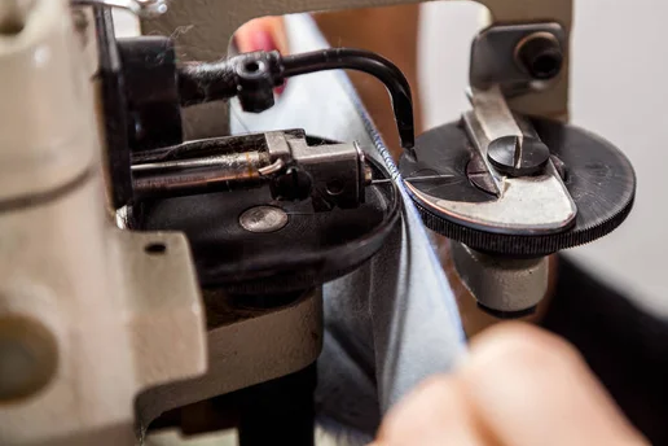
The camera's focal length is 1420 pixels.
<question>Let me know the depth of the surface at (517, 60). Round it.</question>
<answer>43 centimetres.</answer>
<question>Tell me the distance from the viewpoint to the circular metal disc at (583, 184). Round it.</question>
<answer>38 centimetres.</answer>
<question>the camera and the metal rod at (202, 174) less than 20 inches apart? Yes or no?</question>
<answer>Yes.</answer>
